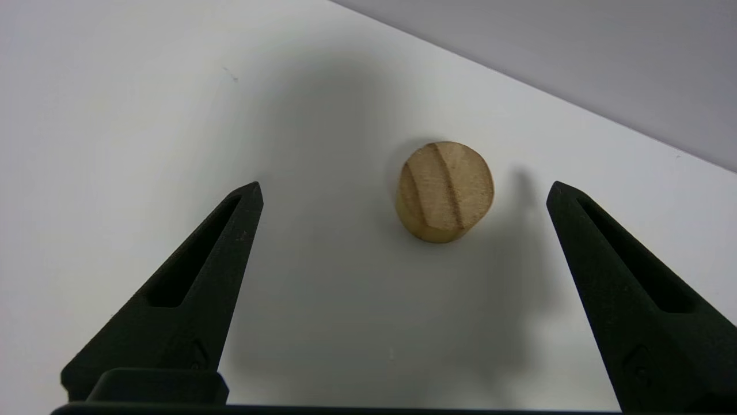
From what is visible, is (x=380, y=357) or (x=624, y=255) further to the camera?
(x=380, y=357)

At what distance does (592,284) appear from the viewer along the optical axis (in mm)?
99

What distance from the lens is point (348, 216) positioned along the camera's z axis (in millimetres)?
166

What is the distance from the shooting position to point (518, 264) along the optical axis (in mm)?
162

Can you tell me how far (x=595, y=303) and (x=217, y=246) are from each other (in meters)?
0.098

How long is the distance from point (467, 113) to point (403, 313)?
0.101 metres

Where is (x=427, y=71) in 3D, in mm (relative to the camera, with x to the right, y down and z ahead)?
(29, -72, 192)

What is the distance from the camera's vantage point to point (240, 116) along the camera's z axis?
0.590 ft

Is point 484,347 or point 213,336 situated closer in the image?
point 213,336

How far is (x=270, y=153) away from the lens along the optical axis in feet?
0.572

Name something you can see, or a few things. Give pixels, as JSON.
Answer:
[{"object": "wooden cylinder", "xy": [445, 192]}]

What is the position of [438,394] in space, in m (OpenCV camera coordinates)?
(0.026, 0.070, 0.144)

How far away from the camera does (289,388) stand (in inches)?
5.62

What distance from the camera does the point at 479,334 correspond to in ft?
0.498

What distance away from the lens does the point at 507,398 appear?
14.4 centimetres

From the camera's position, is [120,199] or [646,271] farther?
[120,199]

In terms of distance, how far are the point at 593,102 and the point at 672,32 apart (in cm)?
3.9

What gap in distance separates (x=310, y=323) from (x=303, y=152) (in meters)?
0.077
